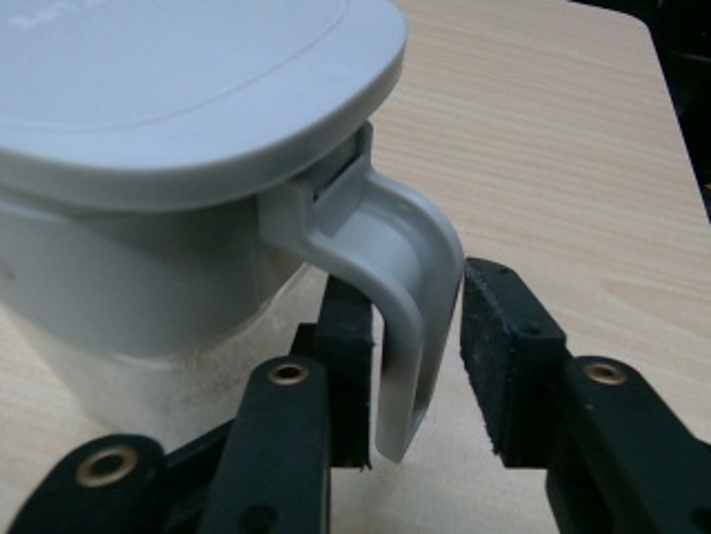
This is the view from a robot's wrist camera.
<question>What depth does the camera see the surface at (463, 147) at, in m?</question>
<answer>Roughly 0.261 m.</answer>
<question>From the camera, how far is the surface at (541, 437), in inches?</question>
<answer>Roughly 3.0 in.</answer>
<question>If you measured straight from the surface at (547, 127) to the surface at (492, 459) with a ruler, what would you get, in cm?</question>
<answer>Roughly 20.7 cm.</answer>
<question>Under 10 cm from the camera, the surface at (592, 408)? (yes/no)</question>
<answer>Yes.</answer>
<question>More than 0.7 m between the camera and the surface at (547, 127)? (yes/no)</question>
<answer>No.</answer>
